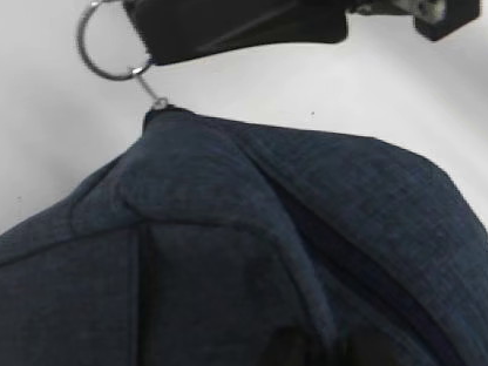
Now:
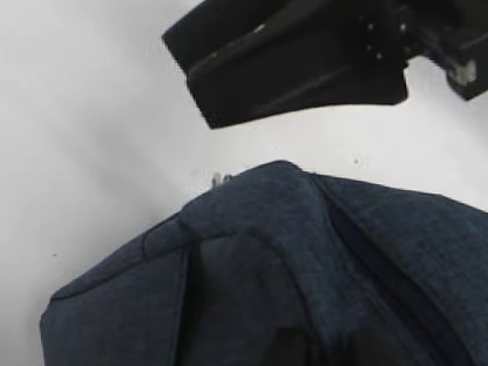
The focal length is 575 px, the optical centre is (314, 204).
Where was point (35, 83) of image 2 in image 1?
[8, 33]
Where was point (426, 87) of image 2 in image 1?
[391, 42]
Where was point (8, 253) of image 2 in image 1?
out of view
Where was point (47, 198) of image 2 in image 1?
[22, 144]
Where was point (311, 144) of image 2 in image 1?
[278, 96]
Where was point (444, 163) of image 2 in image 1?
[405, 116]
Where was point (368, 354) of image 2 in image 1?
on the gripper
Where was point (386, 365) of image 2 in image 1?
on the gripper
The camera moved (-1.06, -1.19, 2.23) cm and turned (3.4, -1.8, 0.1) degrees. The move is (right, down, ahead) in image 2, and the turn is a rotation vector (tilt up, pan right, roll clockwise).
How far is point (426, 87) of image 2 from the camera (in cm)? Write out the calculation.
Same point in image 1: (391, 42)
Lens distortion: small
Without the rotation = (391, 42) rotated by (-3.4, 1.8, -0.1) degrees = (408, 77)
Disparity in x = 408 - 426 = -18 px
Pixels from centre = 408 - 314 = 94 px
Depth = (focal length × move right - pixels from centre × move ahead) / disparity = (575 × (-1.06) - 94 × 2.23) / (-18) = (-609.5 - 209.62) / (-18) = -819.12 / (-18) = 45.5 cm
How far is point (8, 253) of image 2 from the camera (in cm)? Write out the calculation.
Same point in image 1: out of view, so can't triangulate
Depth by eye ≈ 33.4 cm
